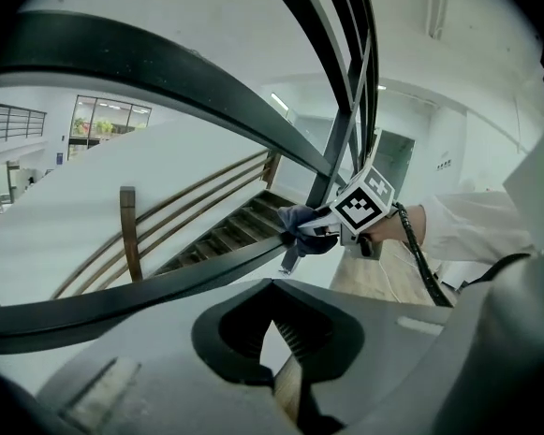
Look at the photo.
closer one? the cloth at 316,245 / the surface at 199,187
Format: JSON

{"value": "cloth at 316,245"}

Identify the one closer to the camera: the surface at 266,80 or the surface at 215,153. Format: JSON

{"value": "surface at 215,153"}

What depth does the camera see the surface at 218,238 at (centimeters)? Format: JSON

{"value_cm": 172}

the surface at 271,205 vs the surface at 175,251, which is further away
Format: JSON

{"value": "surface at 271,205"}

